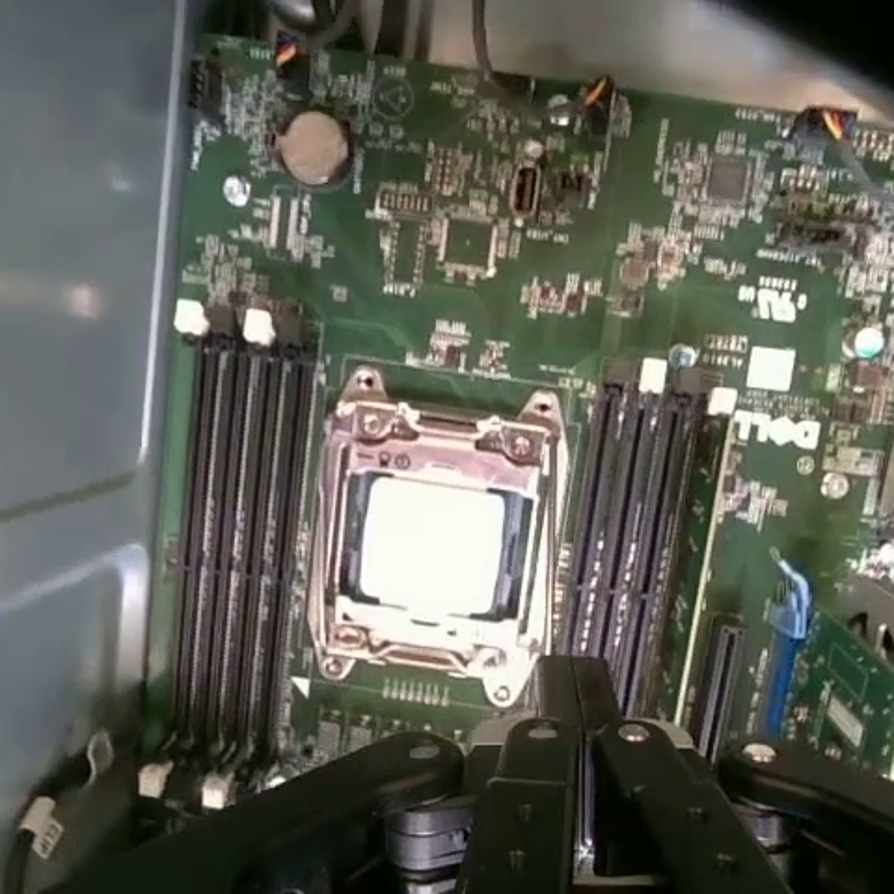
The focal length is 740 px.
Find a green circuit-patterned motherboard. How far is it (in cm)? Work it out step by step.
Location: (636, 306)
Opposite edges: (625, 703), (669, 96)
Size in the image = √((669 - 625)² + (703 - 96)²) = 609 px
Physical size ≈ 18.6 cm
Depth = focal length · physical size / size in the image = 740 · 18.6 / 609 = 22.6 cm
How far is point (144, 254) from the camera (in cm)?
21.3
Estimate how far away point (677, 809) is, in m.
0.09
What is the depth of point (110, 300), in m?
0.20
